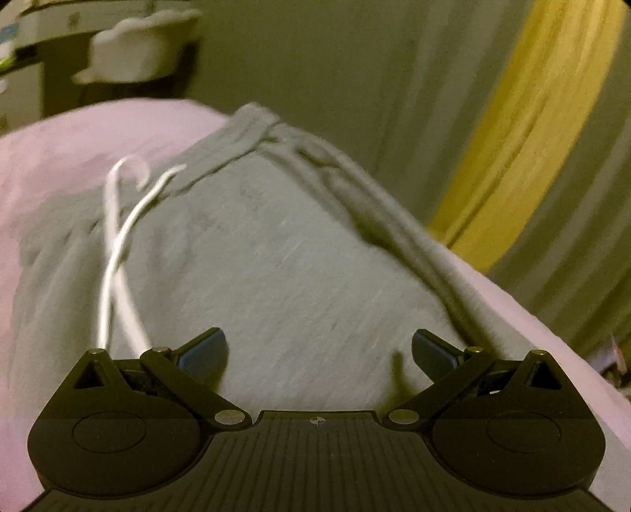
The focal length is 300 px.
From the camera, how far is the spot at pixel x=486, y=214 in cm? Tell me briefly.
90.3 centimeters from the camera.
the camera and the white chair at x=137, y=43 more than 30 centimeters apart?
Yes.
Tell me the depth offset from the white drawstring at x=114, y=244 to the yellow curtain at x=524, y=130. (Unit: cm) Tell me briefly.
The gap is 54.6 centimeters.
i need the depth for the spot at pixel x=397, y=156
(Unit: cm) Tell me briefly.
Close to 96.0 centimeters.
In this picture, how far from the camera is the spot at pixel x=489, y=141 in cm? Tell me briefly.
Estimated at 78.8 centimeters.
If I'm looking through this camera, how far away is the spot at pixel x=296, y=120 in cm? Tell me briefly.
It's about 107.6 centimeters away.
Tell me if the spot at pixel x=315, y=338 is farther away than the spot at pixel x=141, y=93.
No.
What distance is the spot at pixel x=242, y=365 from the camera at in cm? Tell me briefly.
Roughly 15.5 centimeters.
